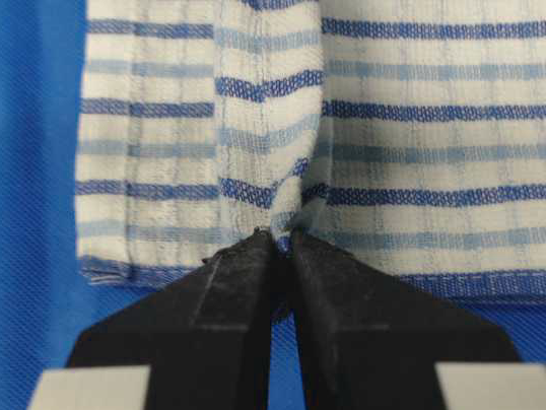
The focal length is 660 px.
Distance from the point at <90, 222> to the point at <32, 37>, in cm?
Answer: Somewhere around 6.8cm.
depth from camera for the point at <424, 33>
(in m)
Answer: Roughly 0.213m from the viewpoint.
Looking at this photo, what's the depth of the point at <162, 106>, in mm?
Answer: That's 209mm.
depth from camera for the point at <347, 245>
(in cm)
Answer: About 20.0cm from the camera.
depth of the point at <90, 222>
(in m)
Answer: Estimated at 0.201m.
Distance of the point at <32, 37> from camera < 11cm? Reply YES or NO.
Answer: NO
